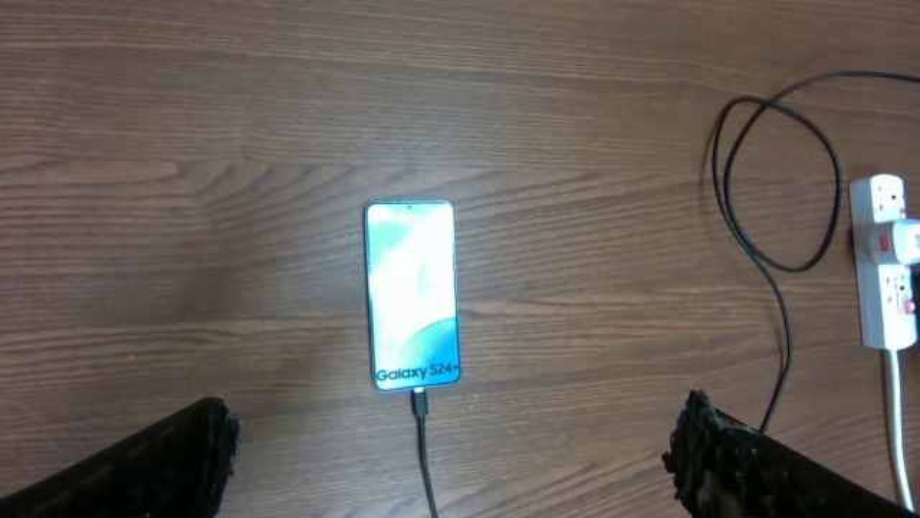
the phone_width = 0.074 meters
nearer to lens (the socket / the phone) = The phone
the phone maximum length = 0.156 meters
